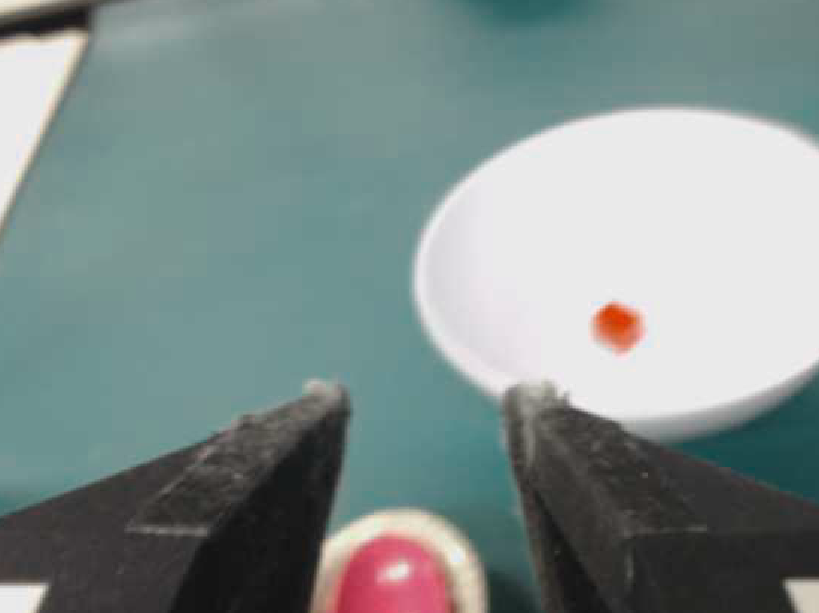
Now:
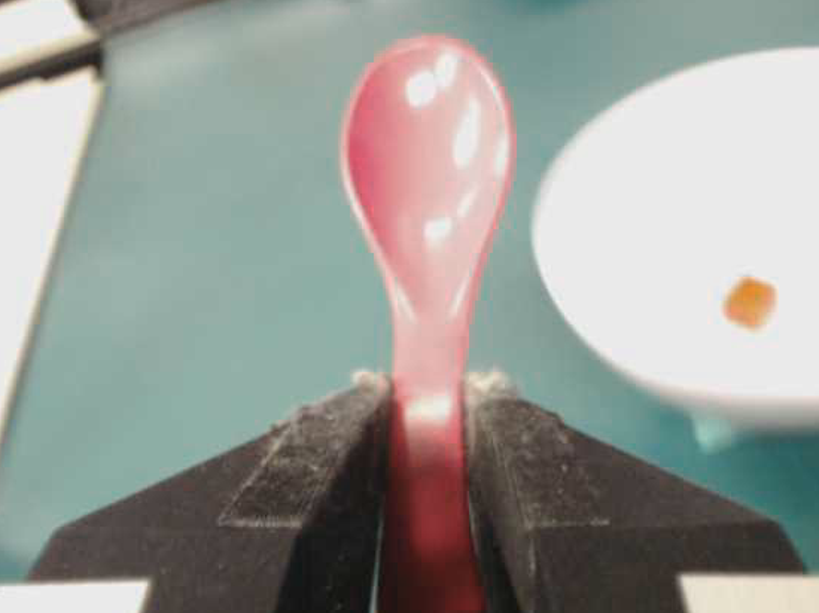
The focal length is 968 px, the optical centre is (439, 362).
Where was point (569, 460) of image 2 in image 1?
on the gripper
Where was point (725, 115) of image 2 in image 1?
[622, 148]
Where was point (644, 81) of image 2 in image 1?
[582, 99]
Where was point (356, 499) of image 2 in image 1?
on the gripper
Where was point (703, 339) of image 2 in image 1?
[574, 356]
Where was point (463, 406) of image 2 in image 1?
moved
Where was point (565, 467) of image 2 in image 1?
on the gripper
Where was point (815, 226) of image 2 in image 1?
[694, 261]
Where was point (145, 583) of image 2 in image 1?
on the gripper
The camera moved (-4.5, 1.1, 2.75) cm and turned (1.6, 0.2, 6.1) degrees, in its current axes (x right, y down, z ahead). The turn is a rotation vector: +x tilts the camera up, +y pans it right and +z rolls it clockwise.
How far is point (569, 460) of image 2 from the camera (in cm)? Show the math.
In image 1: it moves with the camera, so can't triangulate
Estimated depth: about 10.6 cm
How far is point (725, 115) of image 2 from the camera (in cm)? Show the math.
In image 1: (622, 148)
Lens distortion: small
Without the rotation = (622, 148) rotated by (-1.6, -0.2, -6.1) degrees = (595, 158)
Disparity in x = 595 - 725 = -130 px
Pixels from centre = 595 - 439 = 156 px
Depth = (focal length * move right - pixels from centre * move ahead) / disparity = (968 * (-4.5) - 156 * 2.75) / (-130) = (-4356 - 429) / (-130) = -4785 / (-130) = 36.8 cm
